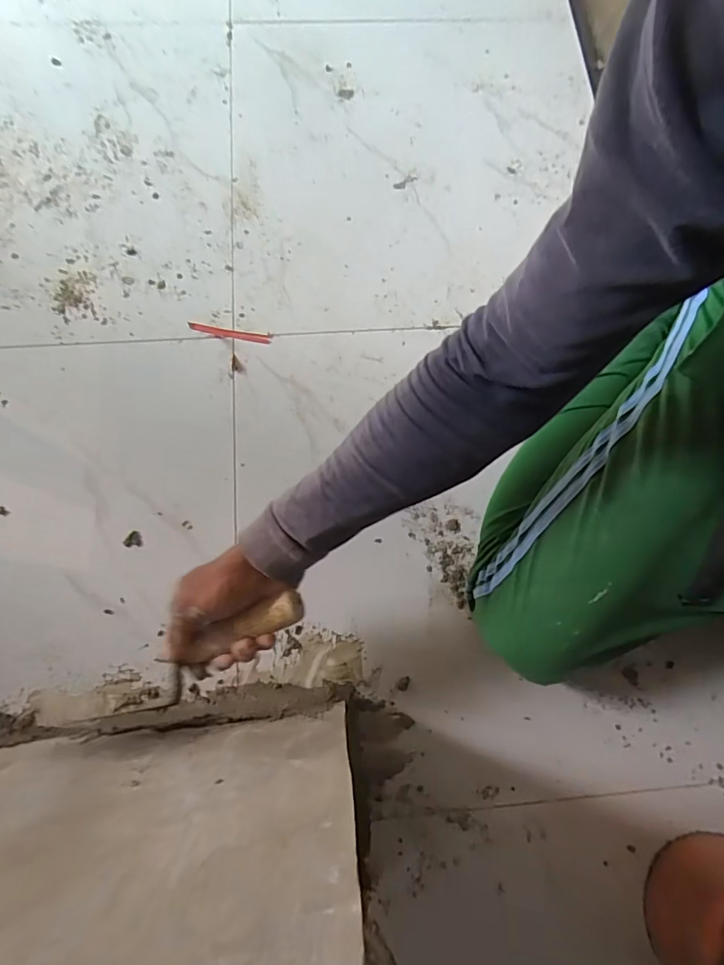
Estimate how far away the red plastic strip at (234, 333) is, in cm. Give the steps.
Edge pixels: (189, 327), (271, 341)
Actual size ≈ 11.5 cm
Apparent size = √((271 − 189)² + (341 − 327)²) = 83 px
Focal length ≈ 480 px
Distance = focal length × actual size / apparent size = 480 × 11.5 / 83 = 66.5 cm
